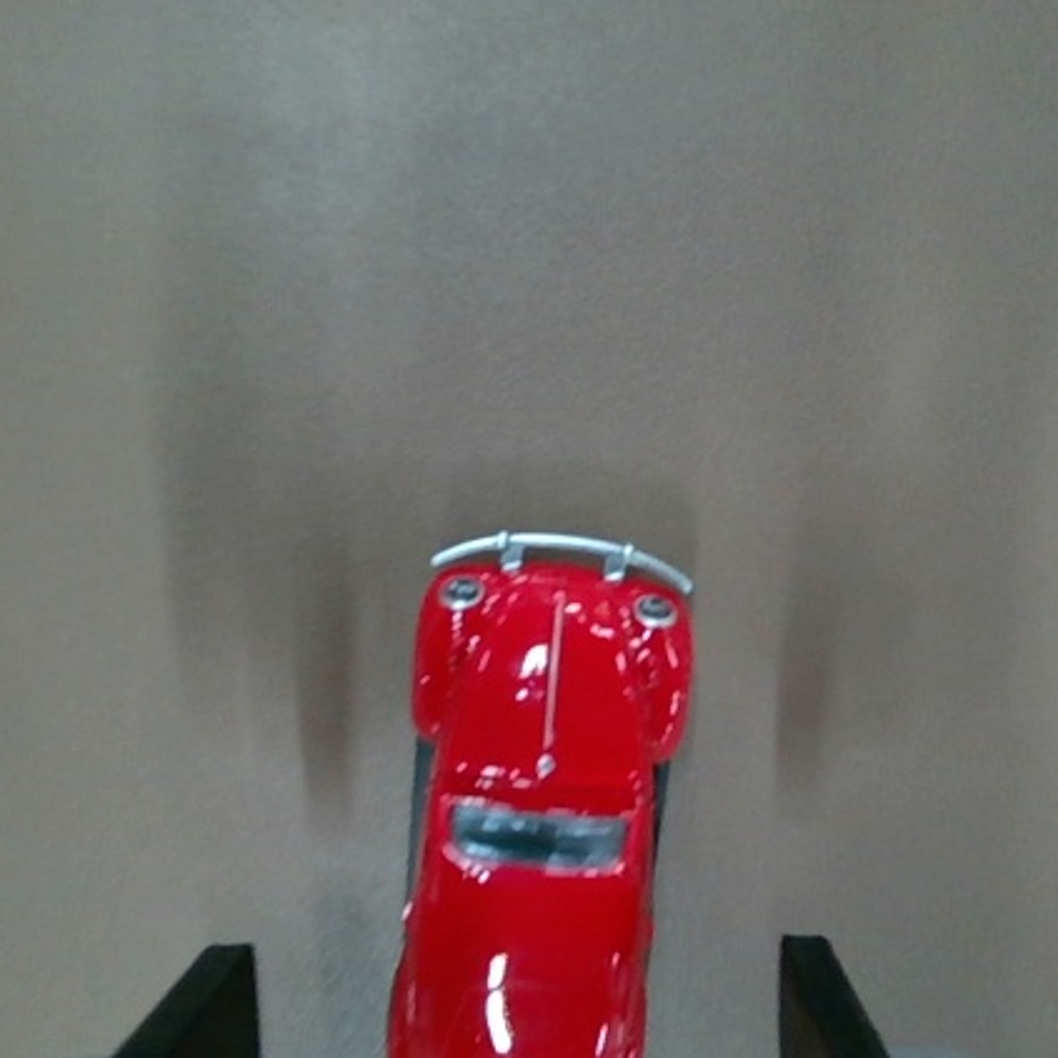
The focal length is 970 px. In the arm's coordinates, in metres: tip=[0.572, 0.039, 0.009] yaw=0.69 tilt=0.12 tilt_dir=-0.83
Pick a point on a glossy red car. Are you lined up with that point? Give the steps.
Glossy red car: pixel (556, 639)
Spot straight below the gripper: (522, 967)
Gap right in the image ~ 0.007 m
Gap up in the image ~ 0.059 m
Image right, in the arm's axes = (cos(yaw), sin(yaw)) = (cos(0.69), sin(0.69)) = (0.771, 0.637)
Image up, in the arm's axes = (-sin(yaw), cos(yaw)) = (-0.637, 0.771)
Move = gap right * image right + gap up * image up = 0.007 * (0.771, 0.637) + 0.059 * (-0.637, 0.771) = (-0.032, 0.050) m
Target = tip + move = (0.572, 0.039) + (-0.032, 0.050) = (0.540, 0.089) m
Distance to move = sqrt((-0.032)**2 + 0.050**2) = 0.059 m
Lined up (within 0.02 m)? 0.059 >= 0.02, so no
